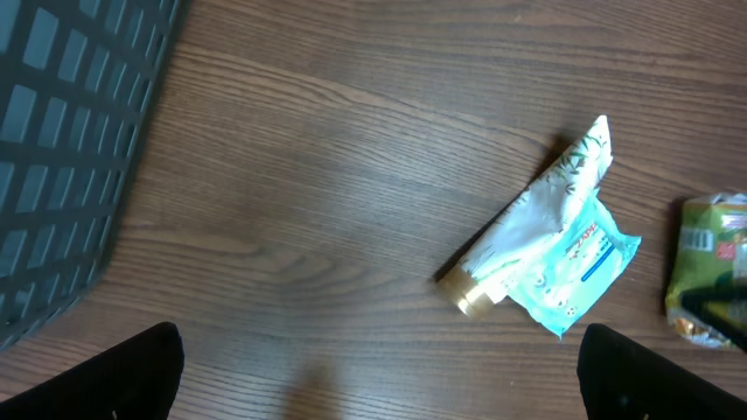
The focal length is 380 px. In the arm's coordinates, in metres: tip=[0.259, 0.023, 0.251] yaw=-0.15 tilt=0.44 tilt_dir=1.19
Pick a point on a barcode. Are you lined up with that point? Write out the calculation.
Barcode: pixel (696, 238)
Going straight down, the gripper lands at: (344, 240)
Offset right in the picture ~ 0.333 m
Offset up in the picture ~ 0.004 m
Picture right, in the arm's axes = (cos(yaw), sin(yaw)) = (cos(-0.15), sin(-0.15)) = (0.989, -0.149)
Picture up, in the arm's axes = (-sin(yaw), cos(yaw)) = (0.149, 0.989)
Move = offset right * picture right + offset up * picture up = 0.333 * (0.989, -0.149) + 0.004 * (0.149, 0.989) = (0.330, -0.046) m
Goal = tip + move = (0.259, 0.023) + (0.330, -0.046) = (0.589, -0.023) m
Length of the move = sqrt(0.330**2 + (-0.046)**2) = 0.333 m
Lined up (within 0.02 m)? 0.333 >= 0.02, so no
